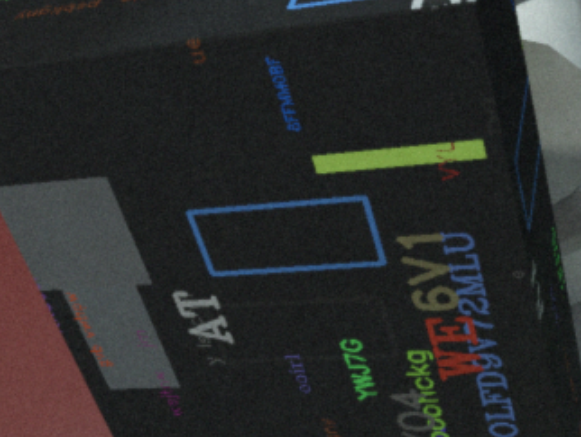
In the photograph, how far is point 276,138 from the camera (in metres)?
0.38

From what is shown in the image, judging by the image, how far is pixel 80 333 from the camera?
0.45 meters

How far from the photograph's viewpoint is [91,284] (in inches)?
16.96

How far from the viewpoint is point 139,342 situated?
1.455 ft

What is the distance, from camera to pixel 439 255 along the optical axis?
389mm

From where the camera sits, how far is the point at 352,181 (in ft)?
1.24

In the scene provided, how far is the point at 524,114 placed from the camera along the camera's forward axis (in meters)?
0.40

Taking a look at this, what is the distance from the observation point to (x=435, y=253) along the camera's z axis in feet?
1.28

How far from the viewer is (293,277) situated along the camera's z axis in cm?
40.8
